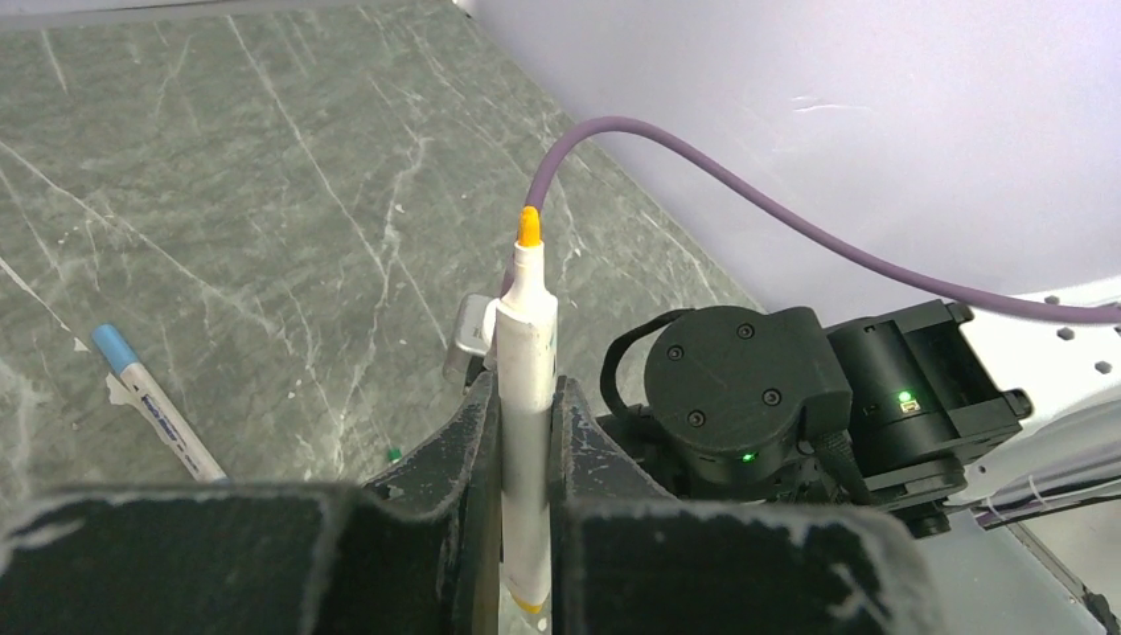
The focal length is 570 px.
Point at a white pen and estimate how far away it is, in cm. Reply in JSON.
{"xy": [526, 304], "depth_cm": 10.8}
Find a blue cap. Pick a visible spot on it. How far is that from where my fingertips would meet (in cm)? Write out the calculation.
Where the fingertips would meet: at (535, 388), depth ≈ 14.9 cm
Blue cap: at (110, 343), depth ≈ 33.1 cm
Ahead = object depth - fingertip depth = 33.1 - 14.9 = 18.2 cm
Right of the fingertips ≈ -25.7 cm
Down from the fingertips ≈ -0.4 cm
Total distance = √(ahead² + right² + down²) = √(18.2² + (-25.7)² + (-0.4)²) = 31.5 cm
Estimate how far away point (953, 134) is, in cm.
60.7
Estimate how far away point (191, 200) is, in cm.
41.4
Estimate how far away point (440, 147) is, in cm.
59.2
